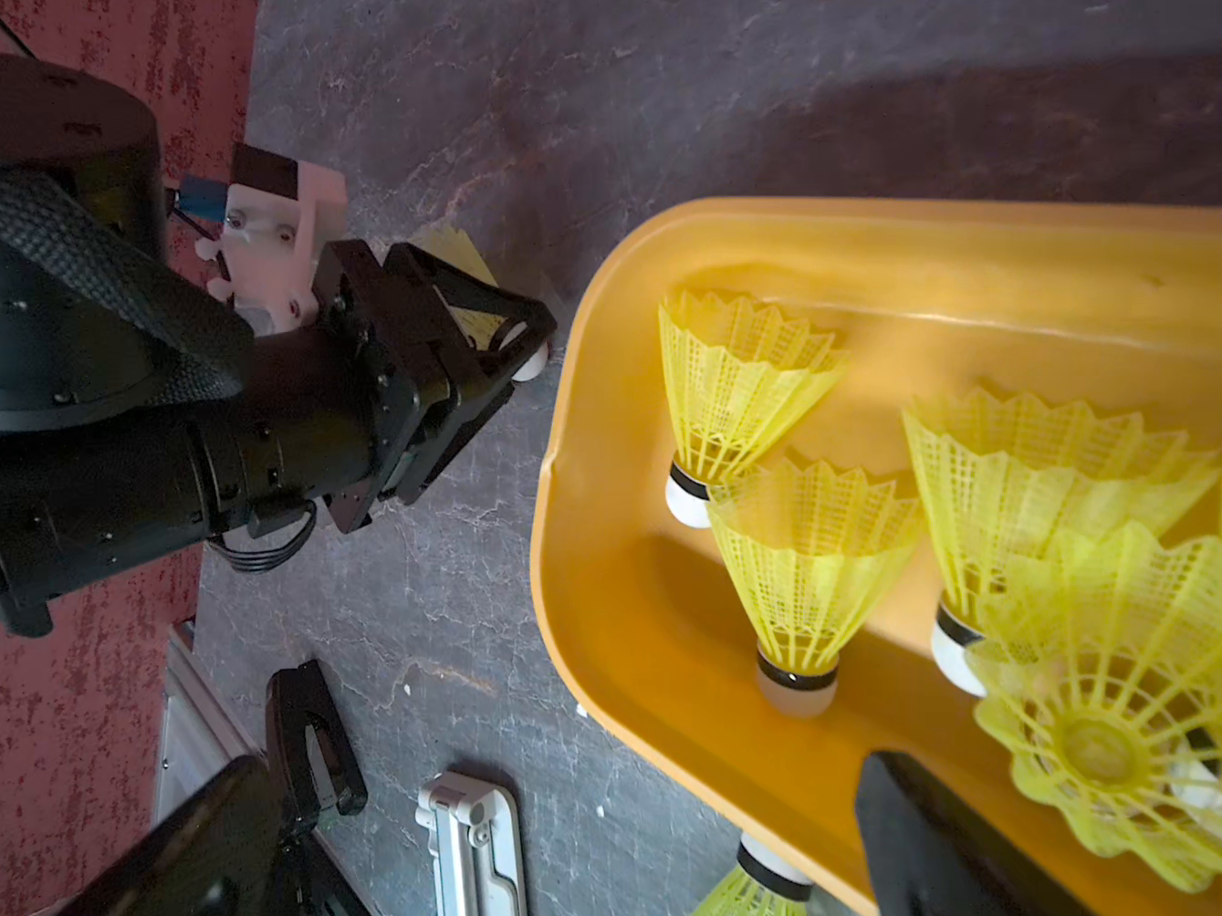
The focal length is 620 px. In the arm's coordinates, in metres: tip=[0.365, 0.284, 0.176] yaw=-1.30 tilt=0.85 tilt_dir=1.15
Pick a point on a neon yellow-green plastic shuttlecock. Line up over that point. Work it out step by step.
Neon yellow-green plastic shuttlecock: at (1150, 701)
Going straight down, the gripper lands at: (838, 635)
Offset right in the picture ≈ 0.070 m
Offset up in the picture ≈ -0.005 m
Picture right, in the arm's axes = (cos(yaw), sin(yaw)) = (cos(-1.30), sin(-1.30)) = (0.267, -0.964)
Picture up, in the arm's axes = (-sin(yaw), cos(yaw)) = (0.964, 0.267)
Move = offset right · picture right + offset up · picture up = 0.070 · (0.267, -0.964) + (-0.005) · (0.964, 0.267) = (0.014, -0.069) m
New position = tip + move = (0.365, 0.284) + (0.014, -0.069) = (0.379, 0.215) m
Length of the move = √(0.014² + (-0.069)²) = 0.070 m
Lined up to begin with (within 0.02 m)? 0.070 ≥ 0.02, so no
